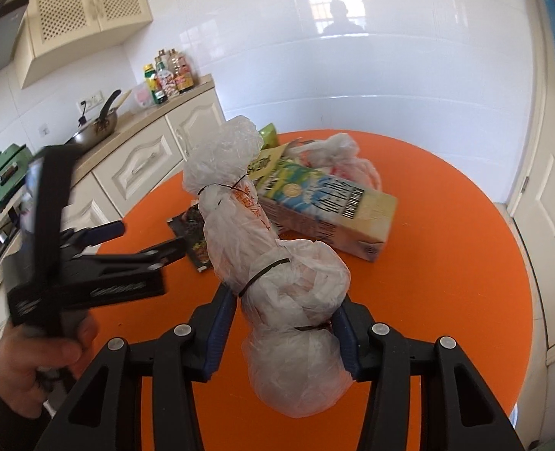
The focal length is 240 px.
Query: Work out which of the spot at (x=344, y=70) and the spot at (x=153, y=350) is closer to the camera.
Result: the spot at (x=153, y=350)
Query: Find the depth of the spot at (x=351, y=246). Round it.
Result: approximately 0.19 meters
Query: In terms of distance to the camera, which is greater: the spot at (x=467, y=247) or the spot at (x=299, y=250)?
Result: the spot at (x=467, y=247)
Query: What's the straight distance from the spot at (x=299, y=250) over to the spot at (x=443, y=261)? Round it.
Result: approximately 0.15 meters
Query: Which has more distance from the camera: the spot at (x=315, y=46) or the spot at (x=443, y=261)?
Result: the spot at (x=315, y=46)
